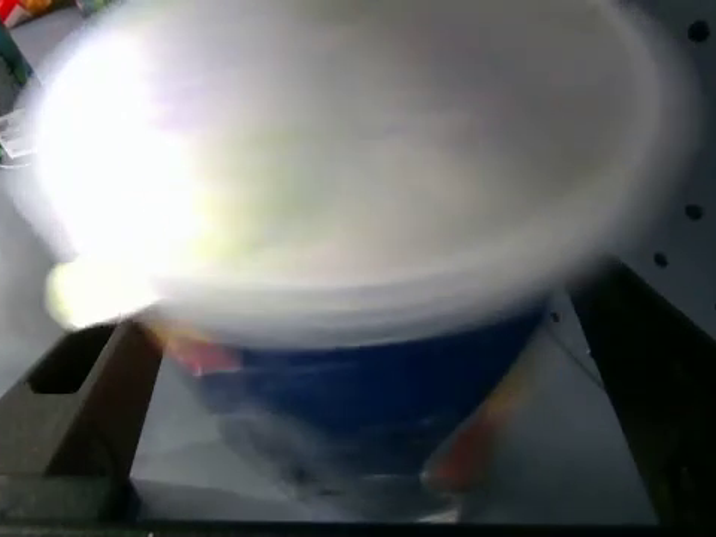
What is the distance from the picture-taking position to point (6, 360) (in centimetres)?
27.1

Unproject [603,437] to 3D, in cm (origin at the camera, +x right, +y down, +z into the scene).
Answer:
(11.0, 7.6, 22.3)

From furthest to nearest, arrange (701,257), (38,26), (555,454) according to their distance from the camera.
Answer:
1. (38,26)
2. (555,454)
3. (701,257)

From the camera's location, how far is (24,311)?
293 millimetres

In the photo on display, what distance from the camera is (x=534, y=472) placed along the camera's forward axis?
217 millimetres

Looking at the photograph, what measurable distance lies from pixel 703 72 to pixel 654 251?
0.07 meters

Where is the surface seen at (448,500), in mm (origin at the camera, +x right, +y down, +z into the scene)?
(39, 100, 213)

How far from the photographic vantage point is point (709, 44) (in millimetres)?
141

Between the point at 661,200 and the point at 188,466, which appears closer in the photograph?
the point at 661,200

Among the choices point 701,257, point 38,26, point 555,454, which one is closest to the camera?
point 701,257

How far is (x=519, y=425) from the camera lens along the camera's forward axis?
229mm

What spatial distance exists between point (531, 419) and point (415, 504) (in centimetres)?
6.7

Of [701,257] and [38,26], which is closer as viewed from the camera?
[701,257]

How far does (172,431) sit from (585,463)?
0.19 metres

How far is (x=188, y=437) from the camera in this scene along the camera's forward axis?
238 mm

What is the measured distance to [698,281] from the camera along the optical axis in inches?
6.95

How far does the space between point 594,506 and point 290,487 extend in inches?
5.10

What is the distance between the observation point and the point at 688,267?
7.00 inches

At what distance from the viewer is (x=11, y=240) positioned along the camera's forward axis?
1.092 feet

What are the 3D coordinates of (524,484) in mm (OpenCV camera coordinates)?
(72, 93, 215)

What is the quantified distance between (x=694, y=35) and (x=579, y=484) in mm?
174

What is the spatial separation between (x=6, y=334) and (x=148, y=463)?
0.434 ft
